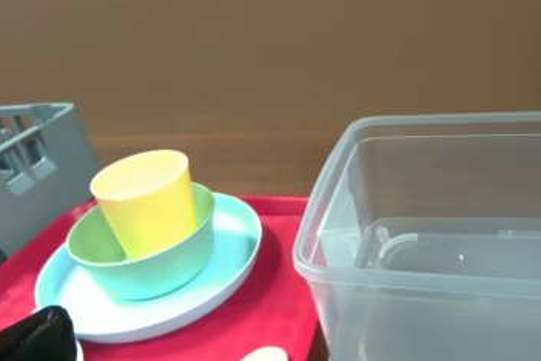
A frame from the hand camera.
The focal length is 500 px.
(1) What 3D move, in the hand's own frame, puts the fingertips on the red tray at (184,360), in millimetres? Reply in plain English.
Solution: About 88 mm left, 195 mm down and 170 mm forward.
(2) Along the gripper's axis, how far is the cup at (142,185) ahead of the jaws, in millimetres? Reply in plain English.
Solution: That'd be 259 mm.
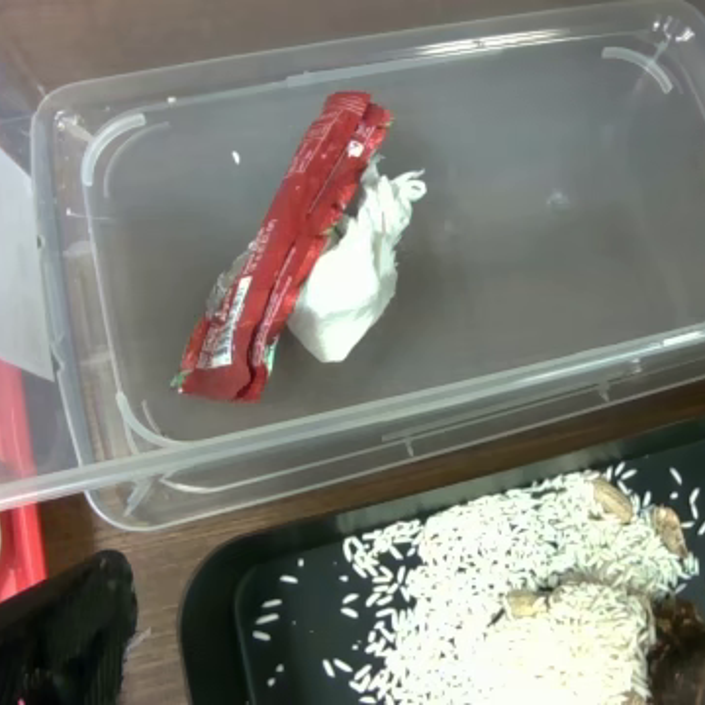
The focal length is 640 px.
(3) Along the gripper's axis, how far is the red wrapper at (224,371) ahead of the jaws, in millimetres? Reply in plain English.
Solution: That'd be 113 mm.
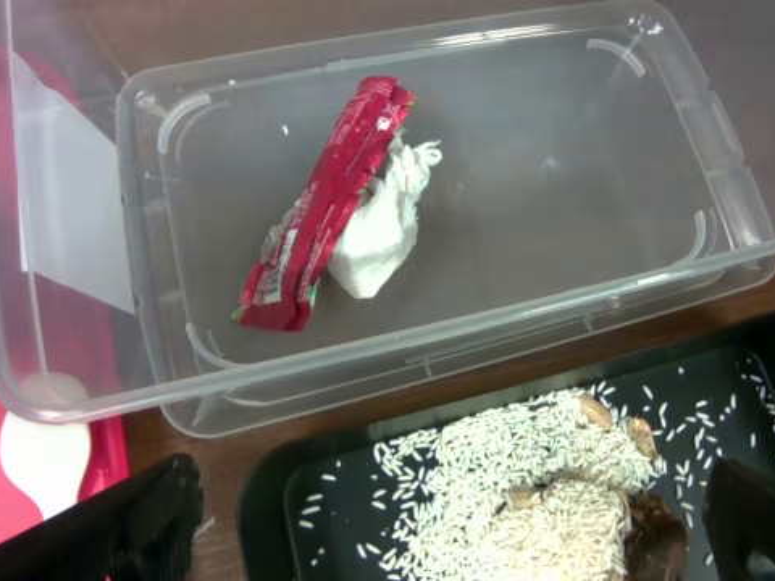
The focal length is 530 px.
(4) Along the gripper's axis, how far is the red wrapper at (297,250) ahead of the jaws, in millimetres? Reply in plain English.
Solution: That'd be 126 mm.
